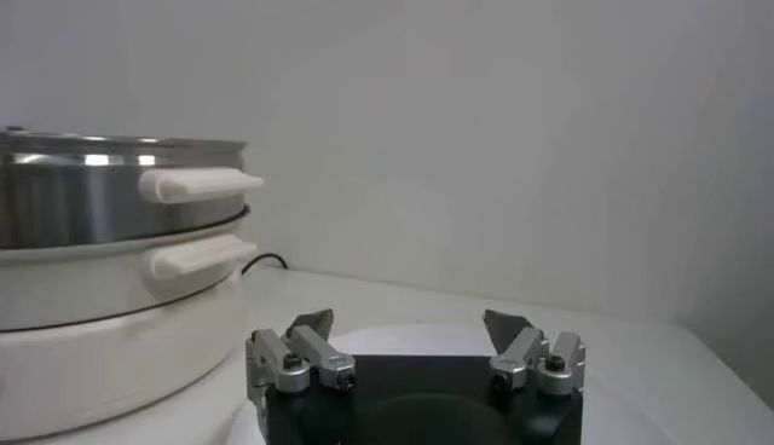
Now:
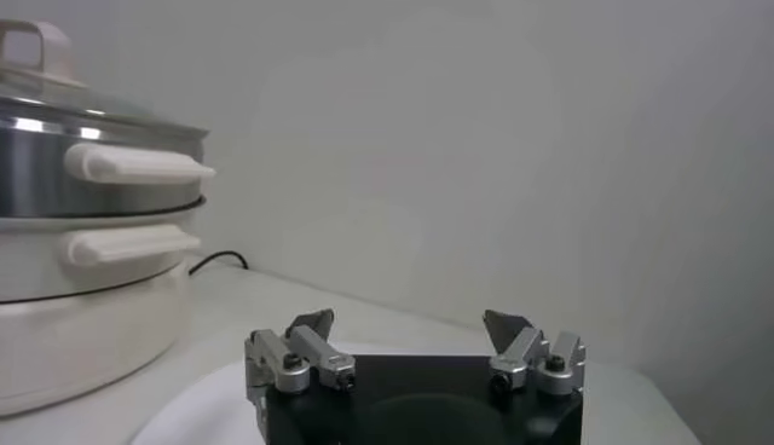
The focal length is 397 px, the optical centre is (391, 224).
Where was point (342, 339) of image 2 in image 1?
[389, 323]
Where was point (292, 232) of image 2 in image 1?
[324, 228]
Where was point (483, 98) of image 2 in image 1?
[496, 77]
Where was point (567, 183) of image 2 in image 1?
[588, 149]
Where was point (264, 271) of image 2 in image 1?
[302, 269]
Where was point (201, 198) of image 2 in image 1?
[246, 207]
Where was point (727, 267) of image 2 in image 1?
[757, 214]
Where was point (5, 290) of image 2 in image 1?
[103, 308]
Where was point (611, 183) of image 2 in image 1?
[632, 144]
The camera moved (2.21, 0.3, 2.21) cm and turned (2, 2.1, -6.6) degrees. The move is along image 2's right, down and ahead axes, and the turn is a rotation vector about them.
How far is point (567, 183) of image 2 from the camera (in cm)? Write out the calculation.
Match in image 1: (588, 149)
Lens distortion: small
With the camera's turn undone = (588, 149) rotated by (-2, -2.1, 6.6) degrees = (576, 186)
Shift in x = 576 - 567 = 9 px, too small to triangulate
Estimated depth ≈ 51.1 cm
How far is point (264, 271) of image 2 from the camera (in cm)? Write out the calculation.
Match in image 1: (302, 269)
Lens distortion: small
With the camera's turn undone = (302, 269) rotated by (-2, -2.1, 6.6) degrees = (281, 272)
Shift in x = 281 - 264 = 17 px
Pixels from centre = 281 - 391 = -110 px
Depth = (focal length · move right - pixels from centre · move ahead) / shift = (397 · 2.21 - (-110) · 2.21) / 17 = (877.37 - (-243.1)) / 17 = 1120.47 / 17 = 65.9 cm
